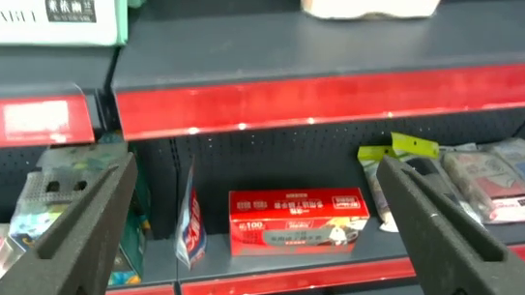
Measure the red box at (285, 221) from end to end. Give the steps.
True size ≈ 23.7 cm
Edges: (229, 223), (367, 219)
Size in the image = √((367 − 229)² + (223 − 219)²) = 138 px
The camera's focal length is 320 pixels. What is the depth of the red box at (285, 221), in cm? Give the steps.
Distance = focal length × true size / size in the image = 320 × 23.7 / 138 = 55.0 cm
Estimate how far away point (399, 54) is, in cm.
29.9
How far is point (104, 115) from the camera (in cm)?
27.6
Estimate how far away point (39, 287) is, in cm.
7.0
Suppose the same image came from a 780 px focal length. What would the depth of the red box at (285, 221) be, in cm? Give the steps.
Distance = focal length × true size / size in the image = 780 × 23.7 / 138 = 134.0 cm
